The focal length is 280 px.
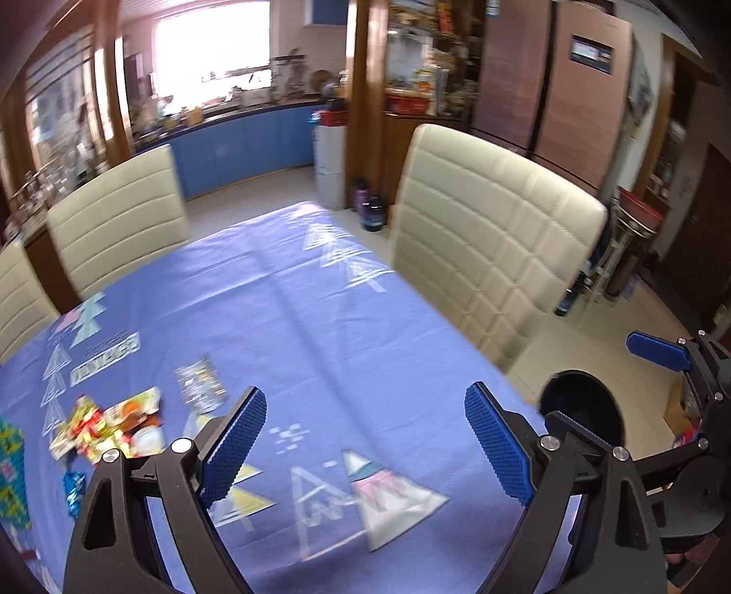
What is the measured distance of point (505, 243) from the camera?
413 mm

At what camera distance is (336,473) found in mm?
238

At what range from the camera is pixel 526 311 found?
0.40 metres

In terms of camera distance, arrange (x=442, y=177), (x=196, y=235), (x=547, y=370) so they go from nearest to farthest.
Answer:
(x=442, y=177) → (x=547, y=370) → (x=196, y=235)

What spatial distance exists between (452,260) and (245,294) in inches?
15.13

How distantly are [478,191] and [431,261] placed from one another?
0.631 feet

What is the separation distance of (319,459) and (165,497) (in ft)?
0.74

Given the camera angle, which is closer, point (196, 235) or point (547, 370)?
point (547, 370)

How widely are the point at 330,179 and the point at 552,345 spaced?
1900 millimetres

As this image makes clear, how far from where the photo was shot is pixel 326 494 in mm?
223

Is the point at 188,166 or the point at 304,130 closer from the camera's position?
the point at 188,166

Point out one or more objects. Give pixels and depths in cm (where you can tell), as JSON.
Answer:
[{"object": "blue cloth", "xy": [319, 320], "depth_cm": 36.3}, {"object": "big fridge", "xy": [547, 82]}]

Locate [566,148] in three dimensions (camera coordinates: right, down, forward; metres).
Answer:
(0.955, -0.771, 0.904)

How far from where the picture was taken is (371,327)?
360mm

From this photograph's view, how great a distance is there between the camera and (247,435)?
0.09 meters

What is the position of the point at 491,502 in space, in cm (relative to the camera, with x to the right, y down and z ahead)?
(12.7, 19.2, 21.2)

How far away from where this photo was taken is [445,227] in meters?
0.51

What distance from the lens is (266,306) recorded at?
1.235 ft
